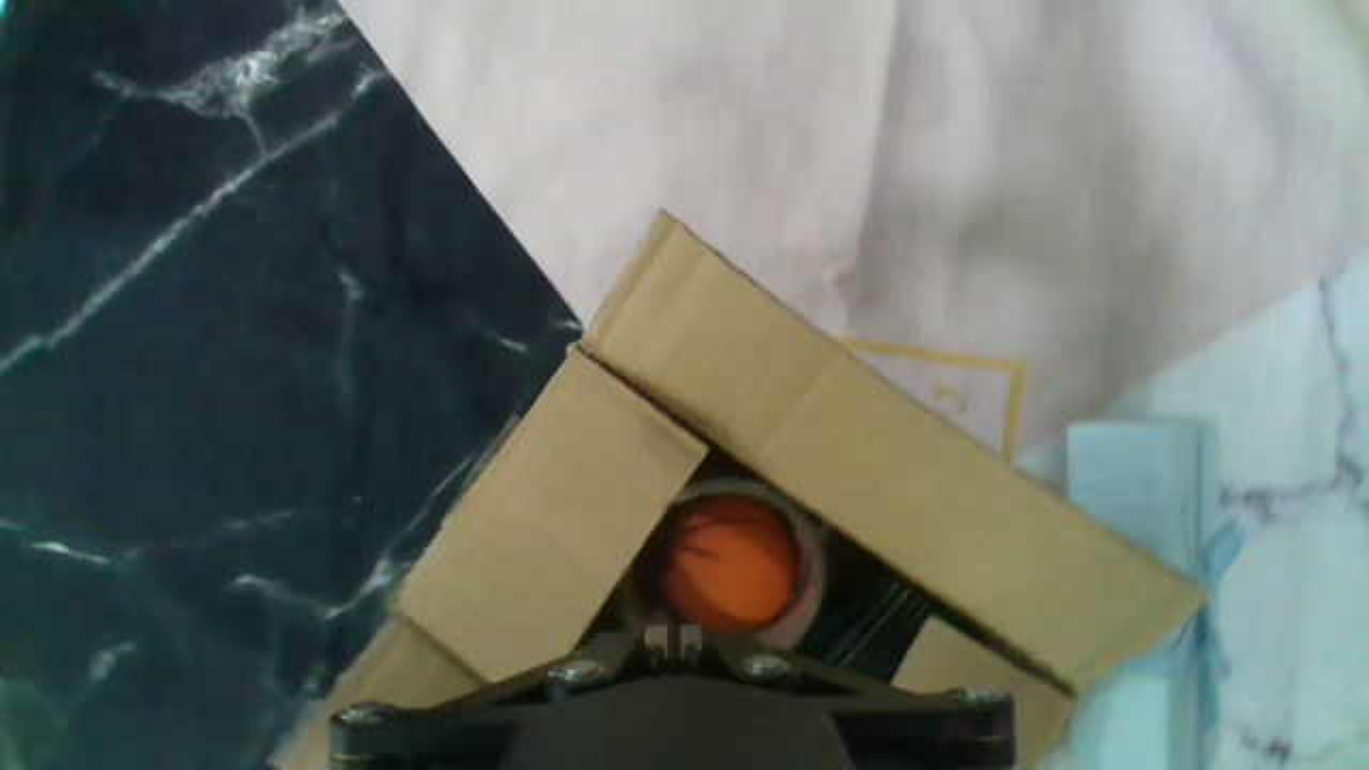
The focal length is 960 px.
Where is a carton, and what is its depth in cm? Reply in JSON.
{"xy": [700, 373], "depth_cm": 30.9}
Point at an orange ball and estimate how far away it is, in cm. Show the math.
Position in the image: (734, 555)
Edge pixels: (666, 564), (796, 564)
Size in pixels = 796 - 666 = 130 px
Actual size ≈ 5.5 cm
Depth = focal length * actual size / size in pixels = 960 * 5.5 / 130 = 40.6 cm
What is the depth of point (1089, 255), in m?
0.458
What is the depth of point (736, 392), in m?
0.308
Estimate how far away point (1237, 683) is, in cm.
45.7
